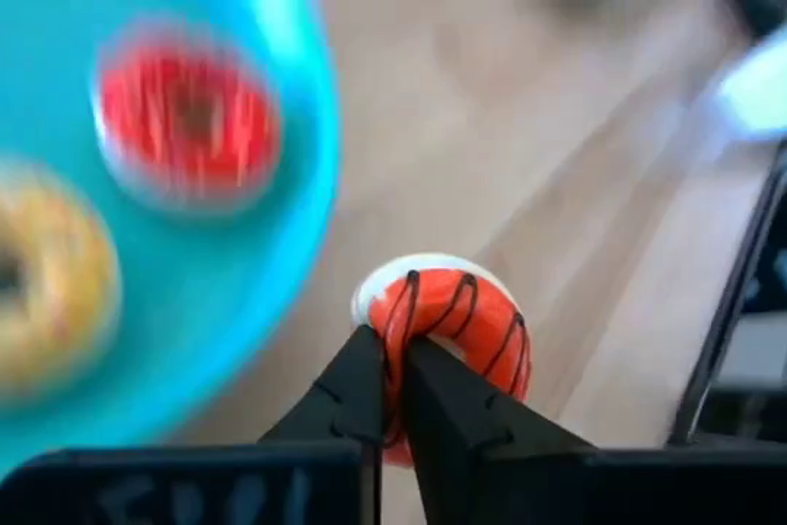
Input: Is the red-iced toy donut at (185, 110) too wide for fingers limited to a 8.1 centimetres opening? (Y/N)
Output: N
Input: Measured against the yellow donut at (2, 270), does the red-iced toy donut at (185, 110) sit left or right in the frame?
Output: right
